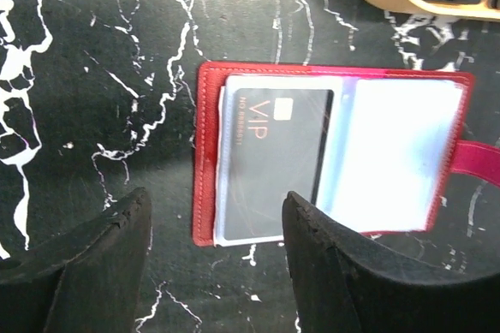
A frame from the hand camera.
the dark card at pixel x=279, y=115 separation from fingertips (cm): 6
gripper lateral delta to the card holder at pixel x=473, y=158 (cm): 16 to the right
tool tip to the wallet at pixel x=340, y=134 (cm): 9
viewer distance to the card holder (cm): 22
